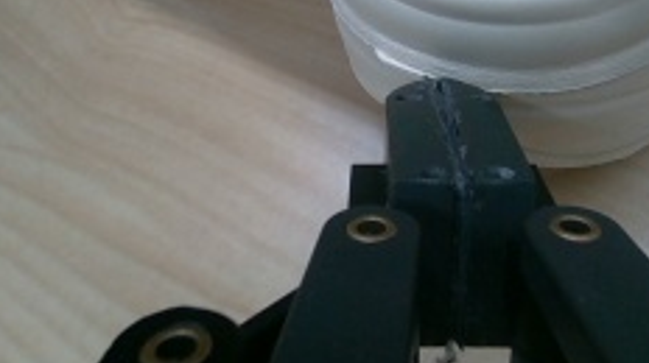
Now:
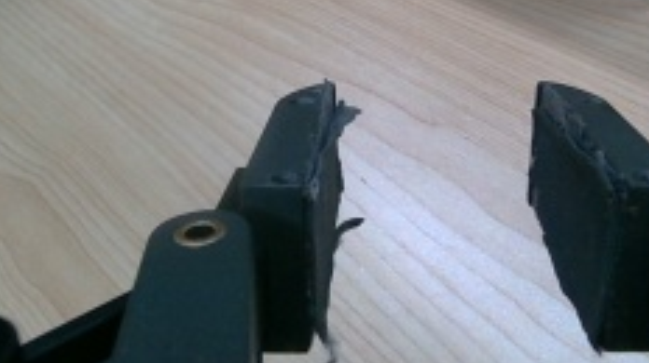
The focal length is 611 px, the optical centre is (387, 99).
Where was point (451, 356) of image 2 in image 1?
out of view
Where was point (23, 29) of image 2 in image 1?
out of view
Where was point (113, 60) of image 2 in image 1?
out of view
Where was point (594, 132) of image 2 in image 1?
on the gripper
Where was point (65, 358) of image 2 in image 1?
on the gripper
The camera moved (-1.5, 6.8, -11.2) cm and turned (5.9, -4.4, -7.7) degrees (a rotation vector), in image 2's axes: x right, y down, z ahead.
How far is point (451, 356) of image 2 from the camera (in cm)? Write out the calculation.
Match in image 1: out of view, so can't triangulate
Depth by eye ≈ 18.1 cm
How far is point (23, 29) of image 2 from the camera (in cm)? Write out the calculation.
Match in image 1: out of view, so can't triangulate
Depth by eye ≈ 32.1 cm
